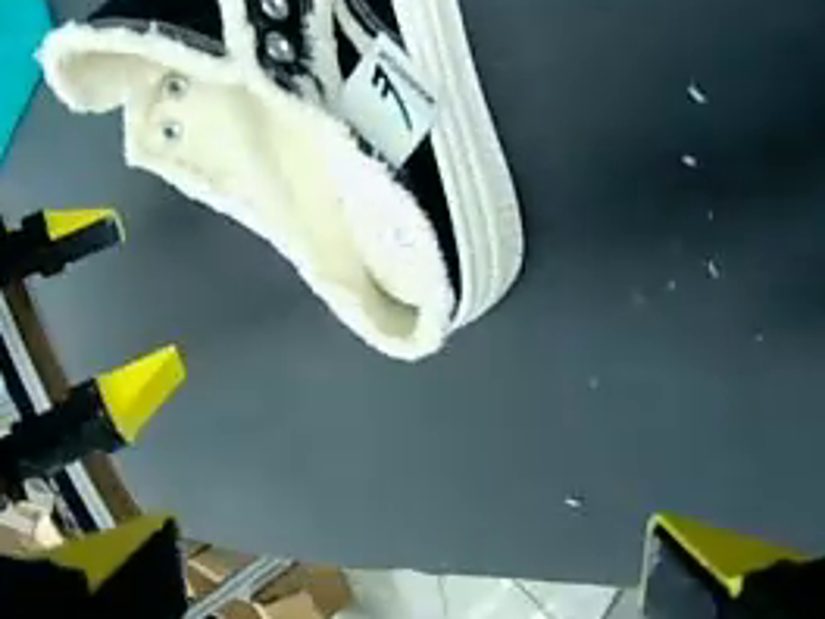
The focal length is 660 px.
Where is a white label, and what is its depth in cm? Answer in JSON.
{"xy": [385, 101], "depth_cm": 21.2}
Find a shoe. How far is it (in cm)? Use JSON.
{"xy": [282, 64], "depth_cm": 18.9}
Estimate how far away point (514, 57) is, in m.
0.233
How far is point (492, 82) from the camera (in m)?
0.243
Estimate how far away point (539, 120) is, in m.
0.237
